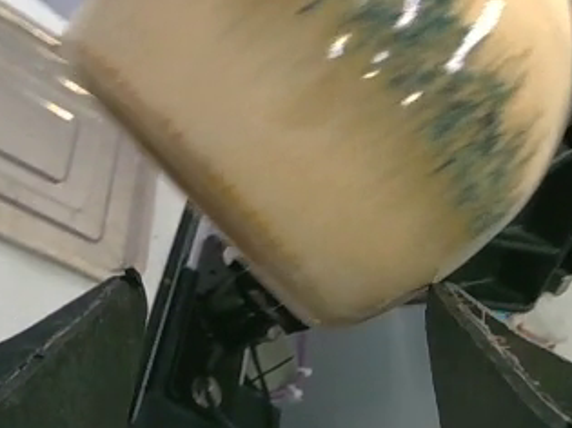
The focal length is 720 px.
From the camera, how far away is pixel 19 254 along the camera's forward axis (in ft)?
1.85

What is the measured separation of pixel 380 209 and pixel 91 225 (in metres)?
0.54

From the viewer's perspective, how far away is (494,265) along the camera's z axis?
245 millimetres

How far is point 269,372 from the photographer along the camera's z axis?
2.250ft

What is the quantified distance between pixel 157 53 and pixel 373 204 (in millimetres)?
47

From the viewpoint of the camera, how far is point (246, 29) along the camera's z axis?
124mm

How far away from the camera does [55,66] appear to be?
71.0 cm

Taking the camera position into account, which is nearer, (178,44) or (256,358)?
(178,44)

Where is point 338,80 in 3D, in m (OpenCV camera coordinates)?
(0.009, -0.023, 0.122)

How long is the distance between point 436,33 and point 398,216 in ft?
0.11

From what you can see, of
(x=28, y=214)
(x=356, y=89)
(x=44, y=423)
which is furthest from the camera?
(x=28, y=214)

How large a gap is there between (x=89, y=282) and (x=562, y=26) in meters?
0.53

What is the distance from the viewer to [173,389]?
0.59 metres

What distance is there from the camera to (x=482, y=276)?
0.801 feet

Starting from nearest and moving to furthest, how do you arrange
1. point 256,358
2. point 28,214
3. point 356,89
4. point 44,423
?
point 44,423, point 356,89, point 28,214, point 256,358

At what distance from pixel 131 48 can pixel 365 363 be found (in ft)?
2.39

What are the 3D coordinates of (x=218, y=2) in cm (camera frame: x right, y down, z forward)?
(-1.2, -3.7, 12.5)

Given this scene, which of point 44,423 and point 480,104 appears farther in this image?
point 480,104

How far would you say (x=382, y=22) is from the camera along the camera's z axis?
121 mm

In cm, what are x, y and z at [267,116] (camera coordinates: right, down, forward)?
(-0.3, -1.7, 12.5)

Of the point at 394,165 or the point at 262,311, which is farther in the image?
the point at 262,311

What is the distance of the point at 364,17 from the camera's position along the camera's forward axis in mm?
121
